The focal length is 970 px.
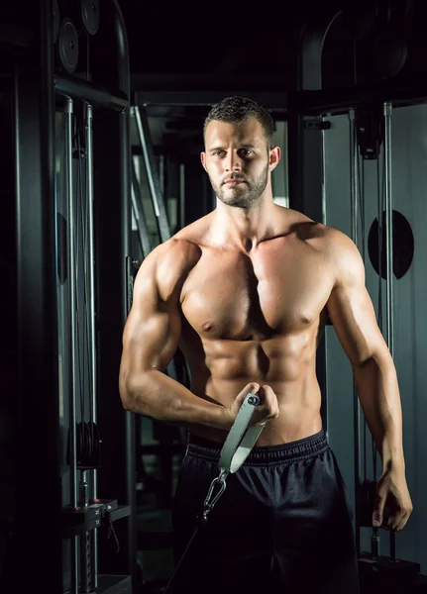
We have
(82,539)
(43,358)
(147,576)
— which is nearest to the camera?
(43,358)

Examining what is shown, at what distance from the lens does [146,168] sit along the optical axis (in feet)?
13.9

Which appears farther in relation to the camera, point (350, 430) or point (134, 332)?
point (350, 430)

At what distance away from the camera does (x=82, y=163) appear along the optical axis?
111 inches

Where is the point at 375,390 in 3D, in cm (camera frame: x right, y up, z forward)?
(39, -23, 232)

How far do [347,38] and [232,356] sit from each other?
1.36 meters

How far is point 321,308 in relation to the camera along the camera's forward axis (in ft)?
7.54

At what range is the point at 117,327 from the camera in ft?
9.50

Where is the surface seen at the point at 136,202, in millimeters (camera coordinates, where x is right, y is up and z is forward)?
(-352, 431, 4402)

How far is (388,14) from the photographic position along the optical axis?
2.88 metres

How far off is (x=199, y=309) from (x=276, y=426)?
1.09ft

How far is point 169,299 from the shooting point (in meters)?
2.31

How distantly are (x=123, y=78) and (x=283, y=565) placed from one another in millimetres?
1490

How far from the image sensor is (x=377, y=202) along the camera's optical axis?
3.02 m

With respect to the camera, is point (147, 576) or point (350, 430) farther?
point (147, 576)

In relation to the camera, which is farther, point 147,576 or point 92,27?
point 147,576

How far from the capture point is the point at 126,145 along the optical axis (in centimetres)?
288

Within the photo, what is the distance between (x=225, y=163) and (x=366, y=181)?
1.08 metres

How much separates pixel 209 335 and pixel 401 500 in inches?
23.4

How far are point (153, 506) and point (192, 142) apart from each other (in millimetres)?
1818

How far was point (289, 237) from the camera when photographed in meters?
2.35

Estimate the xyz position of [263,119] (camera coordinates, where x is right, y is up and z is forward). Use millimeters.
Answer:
(117, 419, 2277)

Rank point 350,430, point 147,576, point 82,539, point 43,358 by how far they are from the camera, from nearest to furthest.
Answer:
point 43,358 < point 82,539 < point 350,430 < point 147,576
